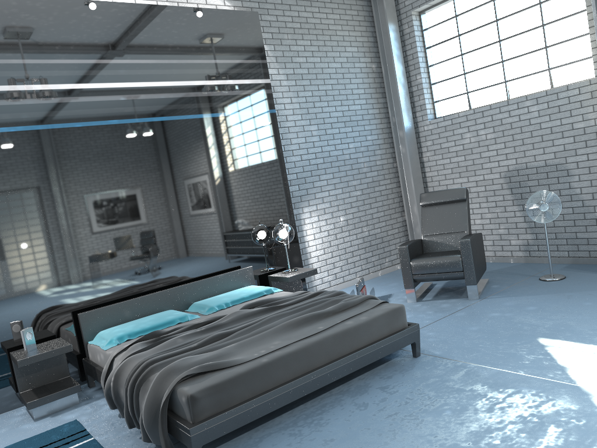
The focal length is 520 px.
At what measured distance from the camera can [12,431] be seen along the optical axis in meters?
3.88

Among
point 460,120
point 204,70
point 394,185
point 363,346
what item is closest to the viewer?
point 363,346

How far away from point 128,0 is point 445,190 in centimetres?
396

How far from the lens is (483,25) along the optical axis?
648cm

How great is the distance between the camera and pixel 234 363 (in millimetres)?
3175

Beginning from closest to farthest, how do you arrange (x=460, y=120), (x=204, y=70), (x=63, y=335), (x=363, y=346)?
(x=363, y=346)
(x=63, y=335)
(x=204, y=70)
(x=460, y=120)

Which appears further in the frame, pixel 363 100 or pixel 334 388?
pixel 363 100

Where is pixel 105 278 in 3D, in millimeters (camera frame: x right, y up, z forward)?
(-1811, -512, 4859)

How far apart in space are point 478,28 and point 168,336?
5343mm

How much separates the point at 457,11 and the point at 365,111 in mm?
1720

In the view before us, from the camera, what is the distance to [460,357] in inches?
149

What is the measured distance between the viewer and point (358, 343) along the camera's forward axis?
142 inches

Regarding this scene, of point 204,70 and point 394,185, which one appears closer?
point 204,70

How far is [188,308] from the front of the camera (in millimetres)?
5179

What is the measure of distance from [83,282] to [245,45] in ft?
10.3

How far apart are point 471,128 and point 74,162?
475cm

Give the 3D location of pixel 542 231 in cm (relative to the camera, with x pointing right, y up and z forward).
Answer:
(292, -9, 619)

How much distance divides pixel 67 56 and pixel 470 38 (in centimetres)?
482

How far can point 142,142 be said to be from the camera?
5.12 meters

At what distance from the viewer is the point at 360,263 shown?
699 centimetres

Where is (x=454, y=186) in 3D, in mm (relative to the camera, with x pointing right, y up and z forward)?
(2128, 513, 7055)

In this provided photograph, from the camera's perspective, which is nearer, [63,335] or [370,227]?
[63,335]

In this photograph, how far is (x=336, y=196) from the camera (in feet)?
22.3
